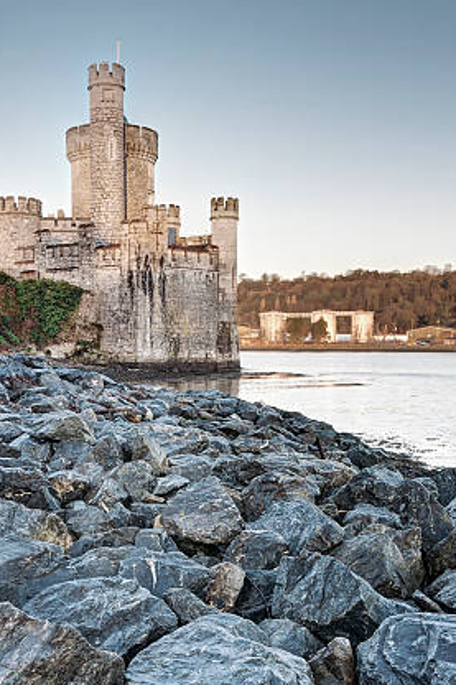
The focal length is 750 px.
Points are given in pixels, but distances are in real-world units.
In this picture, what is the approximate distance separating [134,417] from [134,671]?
23.0 feet

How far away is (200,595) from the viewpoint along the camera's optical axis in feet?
10.3

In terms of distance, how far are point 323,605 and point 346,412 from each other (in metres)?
18.8

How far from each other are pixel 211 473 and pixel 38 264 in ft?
89.1

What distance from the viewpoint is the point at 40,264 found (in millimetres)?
31282

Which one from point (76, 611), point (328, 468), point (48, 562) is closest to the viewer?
point (76, 611)

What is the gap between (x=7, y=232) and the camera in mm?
32081

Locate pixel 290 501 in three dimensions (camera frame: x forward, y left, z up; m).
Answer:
(4.46, -0.38, -0.95)

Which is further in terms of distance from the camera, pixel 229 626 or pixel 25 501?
pixel 25 501

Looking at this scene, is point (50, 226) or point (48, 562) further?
point (50, 226)

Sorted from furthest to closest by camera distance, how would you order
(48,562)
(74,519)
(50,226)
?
(50,226), (74,519), (48,562)

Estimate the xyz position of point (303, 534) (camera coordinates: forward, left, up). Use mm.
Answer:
(3819, -390, -988)

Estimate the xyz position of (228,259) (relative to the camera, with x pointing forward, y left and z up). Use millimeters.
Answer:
(32847, 0, 3544)

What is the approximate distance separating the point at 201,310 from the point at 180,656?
29.3 metres

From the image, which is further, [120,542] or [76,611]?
[120,542]

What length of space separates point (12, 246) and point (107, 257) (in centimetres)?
461

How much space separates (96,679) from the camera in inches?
80.8

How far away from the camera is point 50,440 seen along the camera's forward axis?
6.03 m

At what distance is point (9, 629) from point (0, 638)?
3 cm

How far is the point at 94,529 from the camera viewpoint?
391cm

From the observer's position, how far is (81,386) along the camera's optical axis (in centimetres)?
1181

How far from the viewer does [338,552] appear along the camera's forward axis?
3.68m

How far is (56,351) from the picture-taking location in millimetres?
30667
